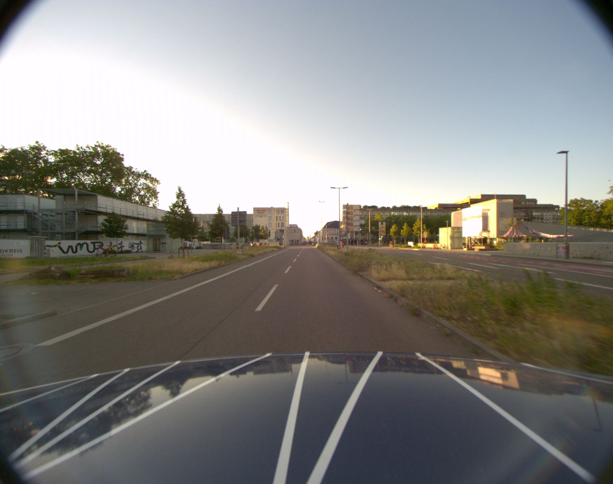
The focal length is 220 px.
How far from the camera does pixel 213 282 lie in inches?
379

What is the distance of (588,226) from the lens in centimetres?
6057

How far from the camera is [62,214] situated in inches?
1177

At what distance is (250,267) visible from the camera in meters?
14.6

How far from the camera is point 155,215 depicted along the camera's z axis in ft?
143

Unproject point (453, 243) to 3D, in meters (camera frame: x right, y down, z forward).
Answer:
(26.77, -0.12, 39.67)

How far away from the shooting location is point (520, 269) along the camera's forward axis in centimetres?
1195

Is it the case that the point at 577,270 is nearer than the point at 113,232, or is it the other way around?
the point at 577,270

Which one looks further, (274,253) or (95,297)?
(274,253)

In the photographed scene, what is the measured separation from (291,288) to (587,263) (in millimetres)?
20322

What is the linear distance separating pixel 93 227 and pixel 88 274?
2843 centimetres

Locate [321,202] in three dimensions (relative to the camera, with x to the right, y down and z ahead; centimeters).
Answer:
(455, -1333, 6868)

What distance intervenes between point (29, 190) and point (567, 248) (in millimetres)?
76600

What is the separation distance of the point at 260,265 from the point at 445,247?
127 ft

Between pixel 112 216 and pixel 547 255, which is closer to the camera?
pixel 547 255

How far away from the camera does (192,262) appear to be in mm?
15362

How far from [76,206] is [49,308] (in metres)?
33.1

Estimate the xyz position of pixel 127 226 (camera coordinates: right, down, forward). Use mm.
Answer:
(-27030, -2752, 32312)

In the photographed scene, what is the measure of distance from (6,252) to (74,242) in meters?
6.15

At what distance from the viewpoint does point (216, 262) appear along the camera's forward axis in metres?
15.3

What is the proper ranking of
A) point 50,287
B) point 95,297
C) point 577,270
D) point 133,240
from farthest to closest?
point 133,240 → point 577,270 → point 50,287 → point 95,297

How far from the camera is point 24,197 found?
33.0m

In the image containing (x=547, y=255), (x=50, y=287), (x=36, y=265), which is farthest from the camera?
(x=547, y=255)
